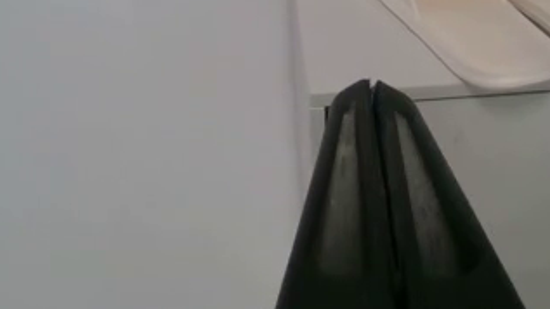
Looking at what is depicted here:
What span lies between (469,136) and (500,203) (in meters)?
0.07

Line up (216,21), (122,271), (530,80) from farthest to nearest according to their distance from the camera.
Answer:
(122,271) > (216,21) > (530,80)

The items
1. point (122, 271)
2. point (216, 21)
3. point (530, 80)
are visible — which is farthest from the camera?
point (122, 271)

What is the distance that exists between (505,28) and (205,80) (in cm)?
34.5

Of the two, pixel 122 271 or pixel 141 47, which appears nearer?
pixel 141 47

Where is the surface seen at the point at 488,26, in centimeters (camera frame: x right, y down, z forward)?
(12.5, -7.5, 32.0)

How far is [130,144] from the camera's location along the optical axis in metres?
0.64

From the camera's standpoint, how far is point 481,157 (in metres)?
0.34

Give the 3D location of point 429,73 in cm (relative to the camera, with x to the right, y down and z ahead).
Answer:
(8.6, -4.5, 30.8)

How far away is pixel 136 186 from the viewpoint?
678 mm

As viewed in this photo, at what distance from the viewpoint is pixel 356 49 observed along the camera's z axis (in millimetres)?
330

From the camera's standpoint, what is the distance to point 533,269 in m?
0.42

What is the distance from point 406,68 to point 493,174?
3.75 inches

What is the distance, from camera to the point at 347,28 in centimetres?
34.8

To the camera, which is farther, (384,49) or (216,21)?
(216,21)

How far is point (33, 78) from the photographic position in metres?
0.58

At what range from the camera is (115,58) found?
0.57 metres

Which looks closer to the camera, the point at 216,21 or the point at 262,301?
the point at 216,21

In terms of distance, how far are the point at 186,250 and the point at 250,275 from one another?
100mm

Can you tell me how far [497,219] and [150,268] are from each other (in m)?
0.51

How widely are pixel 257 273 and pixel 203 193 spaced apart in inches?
6.59

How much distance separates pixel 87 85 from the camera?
23.25 inches

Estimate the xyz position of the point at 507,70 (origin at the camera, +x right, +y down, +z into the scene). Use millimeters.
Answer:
(122, -44, 286)
